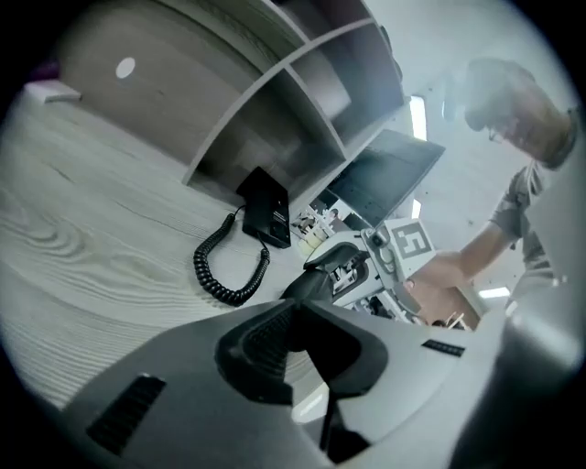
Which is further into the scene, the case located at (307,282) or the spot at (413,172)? The spot at (413,172).
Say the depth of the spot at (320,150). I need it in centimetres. ~38.9cm.
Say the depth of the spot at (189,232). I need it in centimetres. ~15.1cm.
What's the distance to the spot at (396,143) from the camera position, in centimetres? ~70.0cm.
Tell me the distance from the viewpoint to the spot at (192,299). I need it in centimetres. ~10.1cm.
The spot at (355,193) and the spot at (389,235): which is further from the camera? The spot at (355,193).
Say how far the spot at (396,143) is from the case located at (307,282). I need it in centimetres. ~109.0cm.
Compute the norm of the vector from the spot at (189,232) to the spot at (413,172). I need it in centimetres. ~98.1cm.
